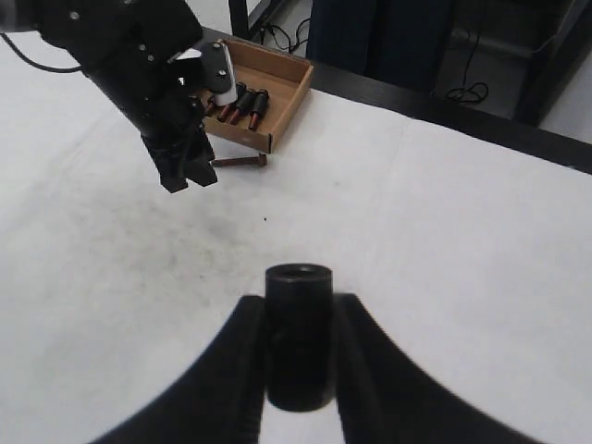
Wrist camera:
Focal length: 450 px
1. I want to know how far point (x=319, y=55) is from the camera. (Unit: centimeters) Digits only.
134.9
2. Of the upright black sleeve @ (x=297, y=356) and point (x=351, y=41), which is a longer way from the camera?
point (x=351, y=41)
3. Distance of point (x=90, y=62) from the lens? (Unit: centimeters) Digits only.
36.7
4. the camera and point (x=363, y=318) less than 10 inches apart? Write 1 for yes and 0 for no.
1
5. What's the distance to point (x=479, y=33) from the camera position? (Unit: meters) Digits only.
1.935
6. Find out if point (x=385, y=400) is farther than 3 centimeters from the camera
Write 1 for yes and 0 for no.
1
